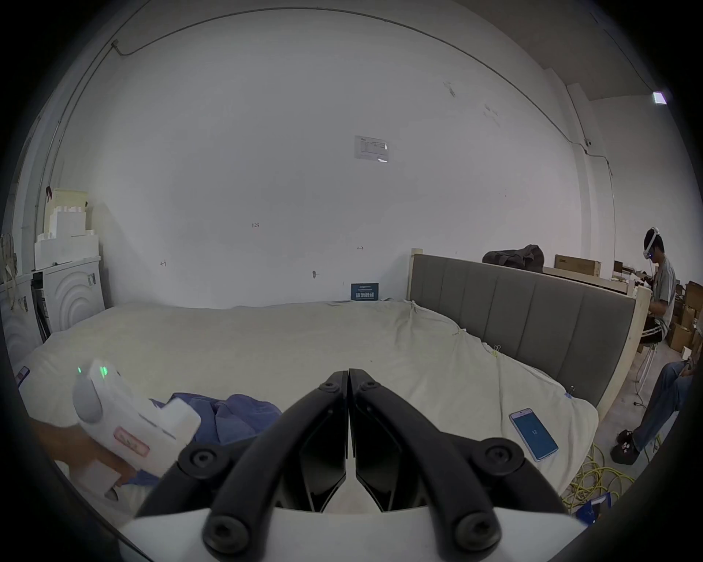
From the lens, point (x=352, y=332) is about 79.3 centimeters away.
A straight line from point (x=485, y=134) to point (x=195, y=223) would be 234.6 centimeters long.
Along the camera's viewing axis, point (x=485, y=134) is 130.0 centimeters out.
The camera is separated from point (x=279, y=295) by 115.8 centimeters.
